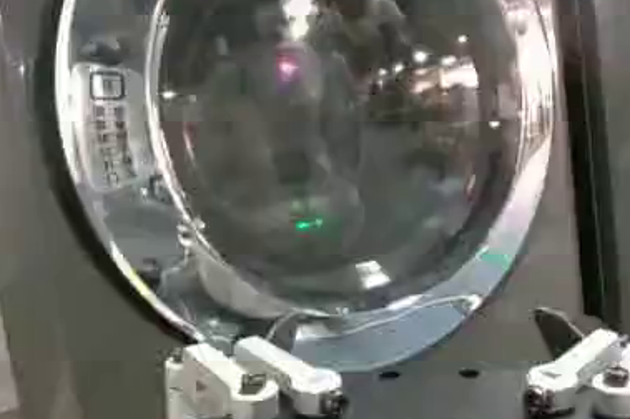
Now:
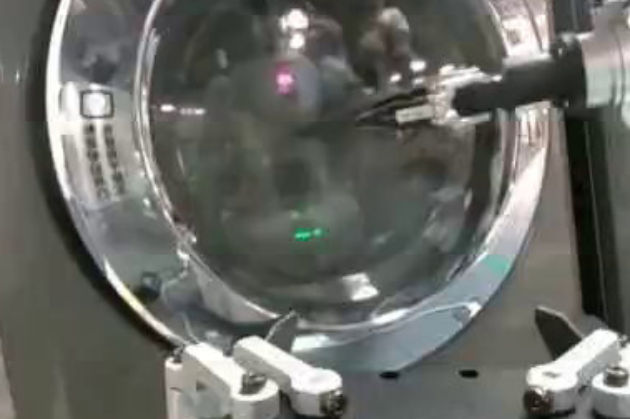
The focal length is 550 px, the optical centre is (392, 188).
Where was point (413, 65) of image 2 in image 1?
[416, 55]
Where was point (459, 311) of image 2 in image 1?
[461, 304]
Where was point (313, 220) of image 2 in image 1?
[315, 209]
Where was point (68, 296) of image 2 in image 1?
[75, 283]
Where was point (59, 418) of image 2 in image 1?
[65, 406]
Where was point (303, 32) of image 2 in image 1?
[305, 20]
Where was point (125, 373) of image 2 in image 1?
[132, 361]
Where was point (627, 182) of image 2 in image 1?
[628, 174]
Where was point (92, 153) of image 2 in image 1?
[101, 137]
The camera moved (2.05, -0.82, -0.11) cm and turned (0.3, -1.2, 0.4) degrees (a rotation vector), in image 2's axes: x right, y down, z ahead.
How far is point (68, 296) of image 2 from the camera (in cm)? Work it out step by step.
Same point in image 1: (75, 283)
Lens distortion: small
Corrected for the turn = (75, 283) rotated by (-0.3, 1.2, -0.4) degrees = (91, 287)
Parallax in x = 91 - 68 = 23 px
Pixels from centre = 91 - 392 = -301 px
Depth = (focal length * move right - pixels from centre * move ahead) / parallax = (550 * 2.05 - (-301) * (-0.11)) / 23 = (1127.5 - 33.11) / 23 = 1094.39 / 23 = 47.6 cm
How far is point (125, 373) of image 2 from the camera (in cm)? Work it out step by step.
Same point in image 1: (132, 361)
Lens distortion: small
Corrected for the turn = (132, 361) rotated by (-0.3, 1.2, -0.4) degrees = (147, 364)
Parallax in x = 147 - 125 = 22 px
Pixels from centre = 147 - 392 = -245 px
Depth = (focal length * move right - pixels from centre * move ahead) / parallax = (550 * 2.05 - (-245) * (-0.11)) / 22 = (1127.5 - 26.95) / 22 = 1100.55 / 22 = 50.0 cm
